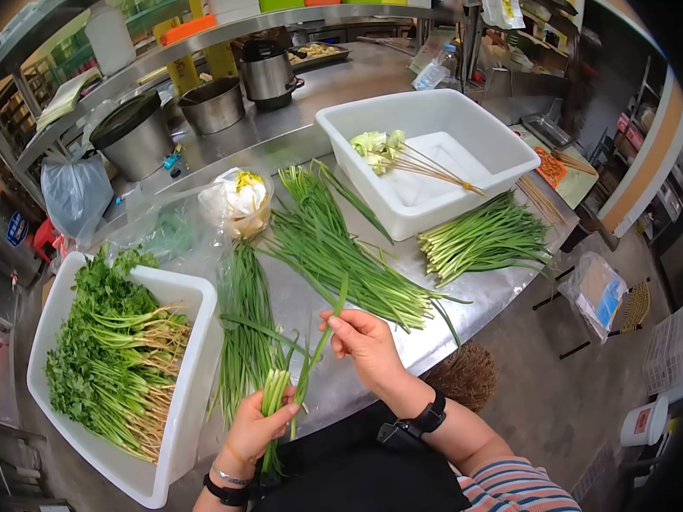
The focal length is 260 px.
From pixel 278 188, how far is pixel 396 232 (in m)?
0.32

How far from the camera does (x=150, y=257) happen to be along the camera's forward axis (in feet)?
1.31

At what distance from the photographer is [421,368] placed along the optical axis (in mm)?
428

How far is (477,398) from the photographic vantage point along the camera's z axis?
62.9cm

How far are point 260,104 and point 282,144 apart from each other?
0.465ft

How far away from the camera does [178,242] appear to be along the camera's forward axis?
499mm

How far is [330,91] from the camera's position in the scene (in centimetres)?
203.8

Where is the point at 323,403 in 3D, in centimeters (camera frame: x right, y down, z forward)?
(-2.5, 24.7, 38.9)

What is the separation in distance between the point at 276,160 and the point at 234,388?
1.896 ft

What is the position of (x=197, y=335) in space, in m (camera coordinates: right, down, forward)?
(-0.193, 0.109, 0.307)

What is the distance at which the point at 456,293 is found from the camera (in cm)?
49.6

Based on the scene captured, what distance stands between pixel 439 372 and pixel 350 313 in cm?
49.1

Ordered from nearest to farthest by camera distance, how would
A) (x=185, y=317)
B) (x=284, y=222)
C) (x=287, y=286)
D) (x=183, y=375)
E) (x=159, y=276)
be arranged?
(x=183, y=375), (x=159, y=276), (x=185, y=317), (x=287, y=286), (x=284, y=222)

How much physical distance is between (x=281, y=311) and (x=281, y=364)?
105 millimetres

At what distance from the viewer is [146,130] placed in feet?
1.50

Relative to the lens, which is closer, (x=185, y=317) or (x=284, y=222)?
(x=185, y=317)

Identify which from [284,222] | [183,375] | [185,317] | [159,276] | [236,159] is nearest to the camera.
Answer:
[183,375]

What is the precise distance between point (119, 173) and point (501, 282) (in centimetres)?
101.5

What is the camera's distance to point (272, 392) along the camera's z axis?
30.3cm

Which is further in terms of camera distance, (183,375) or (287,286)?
(287,286)

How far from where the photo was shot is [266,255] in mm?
548

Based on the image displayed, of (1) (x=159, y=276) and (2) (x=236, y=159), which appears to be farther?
(2) (x=236, y=159)

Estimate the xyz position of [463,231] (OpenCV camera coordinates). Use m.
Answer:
(0.259, -0.051, 0.512)
